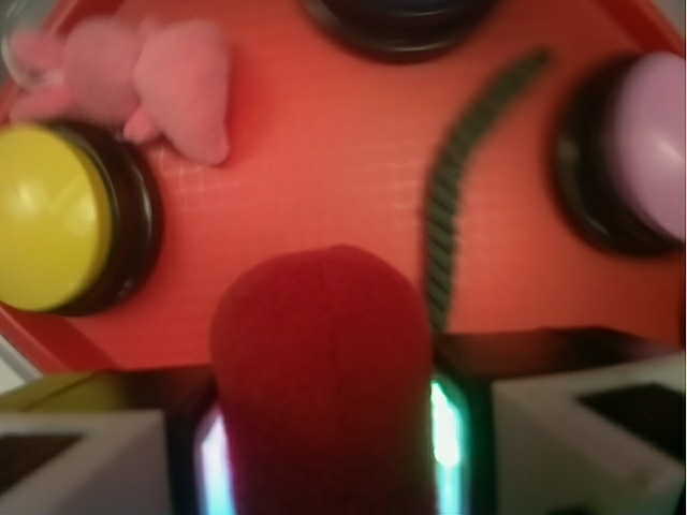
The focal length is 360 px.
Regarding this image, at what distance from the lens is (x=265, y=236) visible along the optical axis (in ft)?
0.494

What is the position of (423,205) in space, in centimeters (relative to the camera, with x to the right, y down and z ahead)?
(4.0, -2.3, 14.4)

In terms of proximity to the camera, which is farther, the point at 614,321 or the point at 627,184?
the point at 614,321

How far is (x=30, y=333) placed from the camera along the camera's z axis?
0.154m

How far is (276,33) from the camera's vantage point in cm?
14.0

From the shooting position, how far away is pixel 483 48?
5.32 inches

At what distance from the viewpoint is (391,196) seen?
14.5 centimetres

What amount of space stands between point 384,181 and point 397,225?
1.9 centimetres

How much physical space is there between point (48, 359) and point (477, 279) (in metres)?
0.195

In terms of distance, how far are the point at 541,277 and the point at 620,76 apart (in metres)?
0.079

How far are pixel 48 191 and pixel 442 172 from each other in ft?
0.476

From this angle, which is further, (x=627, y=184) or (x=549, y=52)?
(x=549, y=52)

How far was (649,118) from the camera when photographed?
10.0 centimetres

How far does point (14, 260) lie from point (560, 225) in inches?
8.53

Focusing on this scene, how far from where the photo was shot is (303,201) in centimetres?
14.8

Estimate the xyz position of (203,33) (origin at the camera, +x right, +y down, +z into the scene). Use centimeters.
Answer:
(-4.2, -7.8, 11.5)

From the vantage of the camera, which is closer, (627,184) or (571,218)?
(627,184)

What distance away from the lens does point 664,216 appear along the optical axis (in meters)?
0.106

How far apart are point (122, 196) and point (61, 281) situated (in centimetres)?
3.9

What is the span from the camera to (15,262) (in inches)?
4.93

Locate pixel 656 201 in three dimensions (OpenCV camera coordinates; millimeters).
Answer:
(108, -20, 105)
